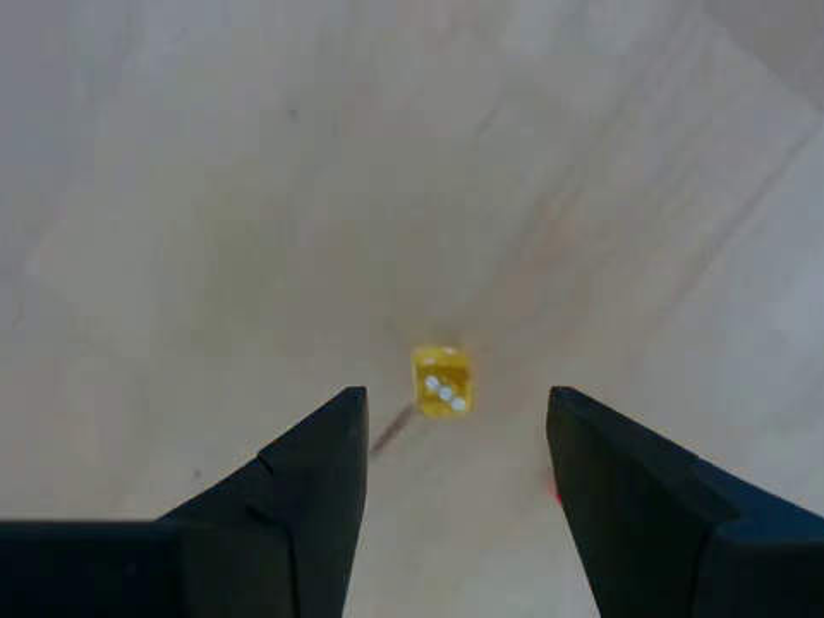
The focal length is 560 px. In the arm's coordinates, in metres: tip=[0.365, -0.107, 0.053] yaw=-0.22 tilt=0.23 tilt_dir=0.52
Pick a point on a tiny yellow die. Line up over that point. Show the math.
Tiny yellow die: at (440, 363)
Going straight down, the gripper lands at: (403, 339)
Offset right in the image ≈ 0.008 m
Offset up in the image ≈ -0.003 m
Image right, in the arm's axes = (cos(yaw), sin(yaw)) = (cos(-0.22), sin(-0.22)) = (0.976, -0.218)
Image up, in the arm's axes = (-sin(yaw), cos(yaw)) = (0.218, 0.976)
Move = offset right × image right + offset up × image up = 0.008 × (0.976, -0.218) + (-0.003) × (0.218, 0.976) = (0.007, -0.005) m
Target = tip + move = (0.365, -0.107) + (0.007, -0.005) = (0.372, -0.112) m
Length of the move = √(0.007² + (-0.005)²) = 0.009 m
Lined up before moving (within 0.02 m)? 0.009 < 0.02, so yes
